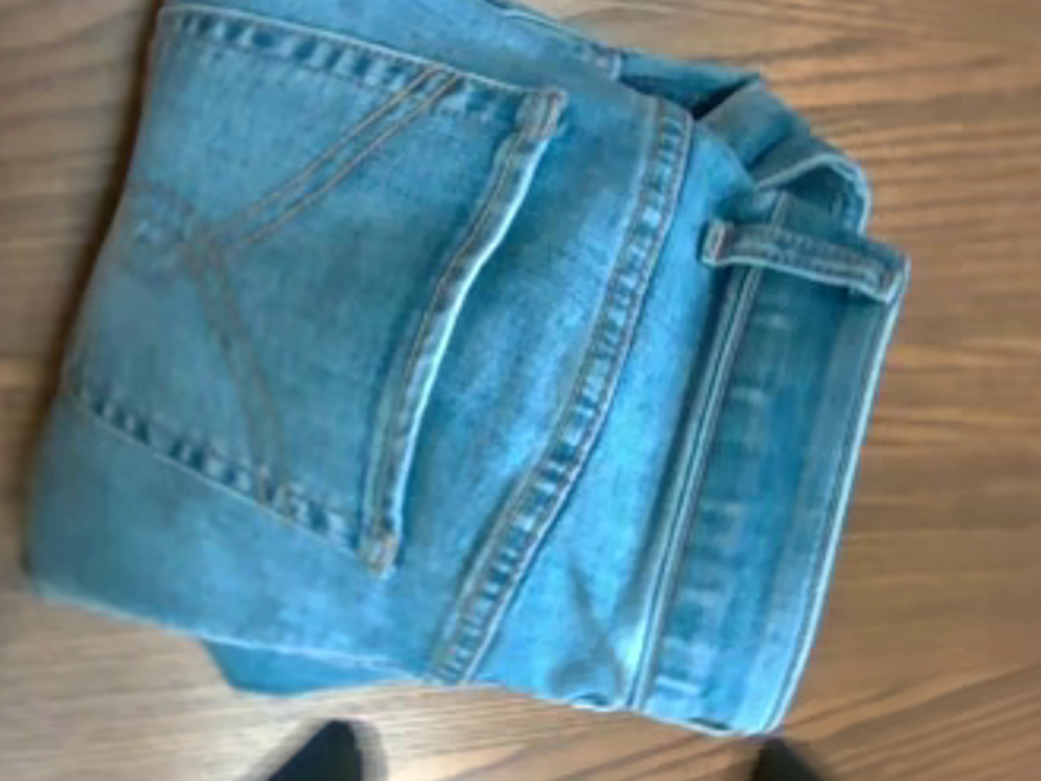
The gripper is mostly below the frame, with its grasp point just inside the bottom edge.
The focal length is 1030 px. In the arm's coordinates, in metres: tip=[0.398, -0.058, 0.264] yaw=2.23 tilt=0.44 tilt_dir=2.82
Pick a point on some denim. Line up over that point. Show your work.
Denim: at (463, 409)
Where the gripper would land: (289, 390)
Offset right in the picture ≈ 0.040 m
Offset up in the picture ≈ -0.003 m
Picture right, in the arm's axes = (cos(yaw), sin(yaw)) = (cos(2.23), sin(2.23)) = (-0.612, 0.790)
Picture up, in the arm's axes = (-sin(yaw), cos(yaw)) = (-0.790, -0.612)
Move = offset right × picture right + offset up × picture up = 0.040 × (-0.612, 0.790) + (-0.003) × (-0.790, -0.612) = (-0.022, 0.033) m
Target = tip + move = (0.398, -0.058) + (-0.022, 0.033) = (0.376, -0.025) m
Length of the move = √((-0.022)² + 0.033²) = 0.040 m
Already lined up (within 0.02 m)? 0.040 ≥ 0.02, so no
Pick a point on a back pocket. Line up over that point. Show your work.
Back pocket: at (336, 156)
Where the gripper would land: (289, 390)
Offset right in the picture ≈ 0.016 m
Offset up in the picture ≈ 0.060 m
Picture right, in the arm's axes = (cos(yaw), sin(yaw)) = (cos(2.23), sin(2.23)) = (-0.612, 0.790)
Picture up, in the arm's axes = (-sin(yaw), cos(yaw)) = (-0.790, -0.612)
Move = offset right × picture right + offset up × picture up = 0.016 × (-0.612, 0.790) + 0.060 × (-0.790, -0.612) = (-0.057, -0.024) m
Target = tip + move = (0.398, -0.058) + (-0.057, -0.024) = (0.341, -0.082) m
Length of the move = √((-0.057)² + (-0.024)²) = 0.062 m
Already lined up (within 0.02 m)? 0.062 ≥ 0.02, so no
